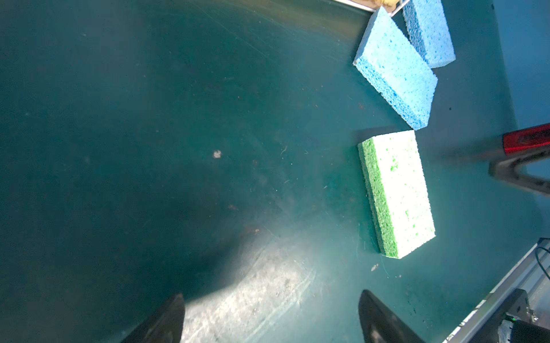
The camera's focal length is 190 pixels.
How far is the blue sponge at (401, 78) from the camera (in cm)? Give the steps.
Physical span ≈ 12.1 cm
Opposite edges: (365, 31), (429, 114)
Apparent span = √((429 - 365)² + (114 - 31)²) = 105 px
Depth = focal length · physical span / apparent span = 190 · 12.1 / 105 = 21.9 cm
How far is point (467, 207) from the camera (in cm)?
28.4
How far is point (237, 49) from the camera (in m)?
0.153
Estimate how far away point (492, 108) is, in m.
0.344
